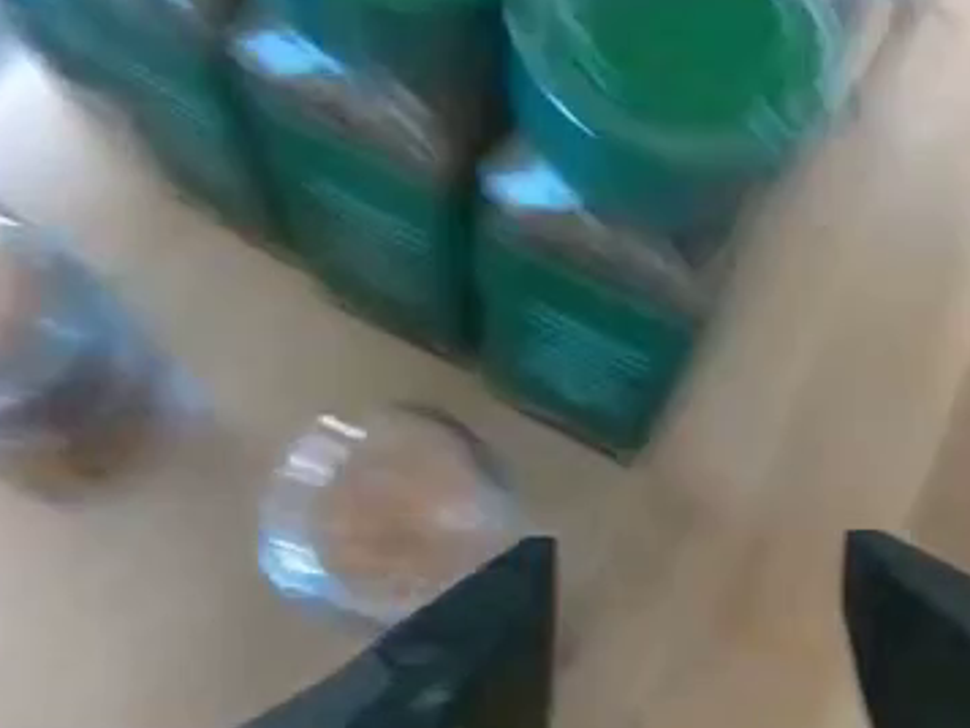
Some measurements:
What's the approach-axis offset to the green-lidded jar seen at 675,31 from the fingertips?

About 3 centimeters.

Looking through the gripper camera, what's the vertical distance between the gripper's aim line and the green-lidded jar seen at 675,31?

6 centimeters up.

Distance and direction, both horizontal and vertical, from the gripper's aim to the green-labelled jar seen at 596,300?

1 centimeter to the left, then 3 centimeters up.

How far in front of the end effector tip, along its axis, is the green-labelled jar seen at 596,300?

About 4 centimeters.

